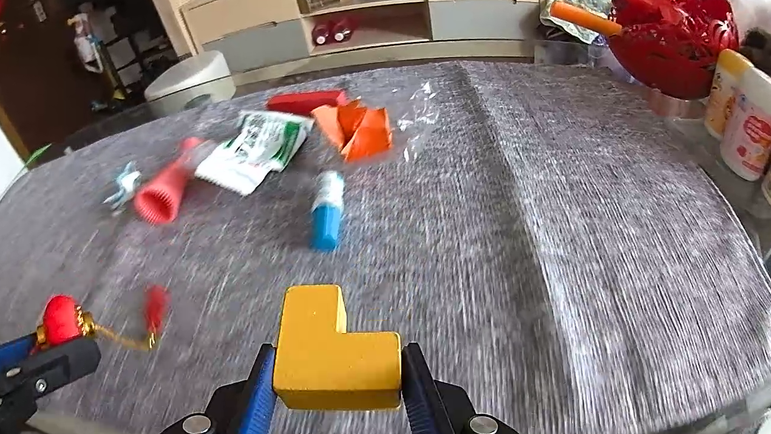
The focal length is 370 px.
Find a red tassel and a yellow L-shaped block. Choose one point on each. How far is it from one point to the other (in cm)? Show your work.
Red tassel: pixel (156, 298), depth ≈ 23.1 cm
Yellow L-shaped block: pixel (325, 367), depth ≈ 10.9 cm
Difference in the image plane ≈ 11.8 cm
Depth difference = 23.1 - 10.9 = 12.2 cm
Total distance = sqrt(difference in the image plane^2 + depth difference^2) = sqrt(11.8^2 + 12.2^2) = 17.0 cm
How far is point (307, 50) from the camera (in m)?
1.37
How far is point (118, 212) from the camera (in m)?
0.32
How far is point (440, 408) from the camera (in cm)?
8.3
